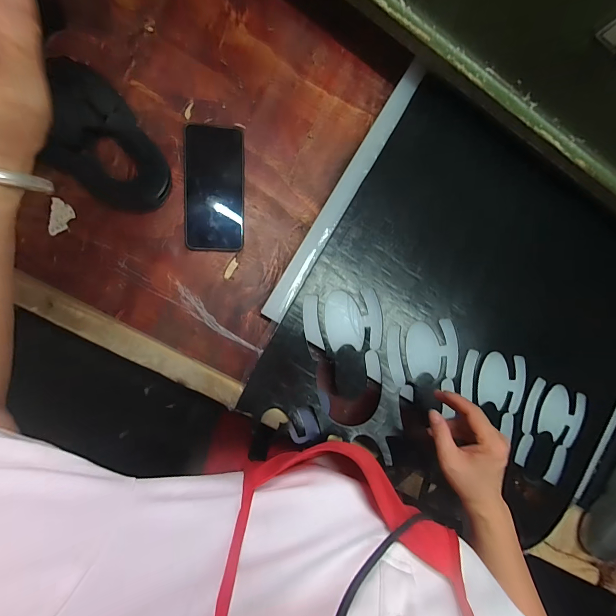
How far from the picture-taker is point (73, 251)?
41.6 centimetres

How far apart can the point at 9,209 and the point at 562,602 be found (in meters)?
2.028

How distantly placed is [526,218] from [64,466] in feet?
2.068

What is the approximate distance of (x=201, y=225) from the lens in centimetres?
44.0

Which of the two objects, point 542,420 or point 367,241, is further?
point 542,420

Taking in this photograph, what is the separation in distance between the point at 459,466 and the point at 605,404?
1.165 ft

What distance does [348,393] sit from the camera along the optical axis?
0.457m

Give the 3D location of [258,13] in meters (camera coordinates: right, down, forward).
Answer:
(-0.065, -0.392, 0.441)

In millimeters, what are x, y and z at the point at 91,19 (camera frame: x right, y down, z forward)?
(-265, -353, 406)

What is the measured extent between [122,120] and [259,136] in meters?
0.172

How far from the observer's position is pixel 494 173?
48.4 cm

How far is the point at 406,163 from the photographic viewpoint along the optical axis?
0.466m

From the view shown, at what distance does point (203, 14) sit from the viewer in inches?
16.99

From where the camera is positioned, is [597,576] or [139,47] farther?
[597,576]

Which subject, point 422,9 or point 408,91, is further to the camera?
point 408,91

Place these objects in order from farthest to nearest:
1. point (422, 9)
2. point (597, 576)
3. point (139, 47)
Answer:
point (597, 576) > point (139, 47) > point (422, 9)

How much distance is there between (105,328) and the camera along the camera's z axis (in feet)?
1.335

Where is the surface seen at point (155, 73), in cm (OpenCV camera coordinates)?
(-19.6, -30.1, 42.5)

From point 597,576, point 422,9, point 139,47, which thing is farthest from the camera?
point 597,576

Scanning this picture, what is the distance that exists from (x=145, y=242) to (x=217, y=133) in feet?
0.562

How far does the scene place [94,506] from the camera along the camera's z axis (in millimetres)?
207

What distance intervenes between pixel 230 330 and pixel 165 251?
13.5cm

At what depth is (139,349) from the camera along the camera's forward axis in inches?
16.28
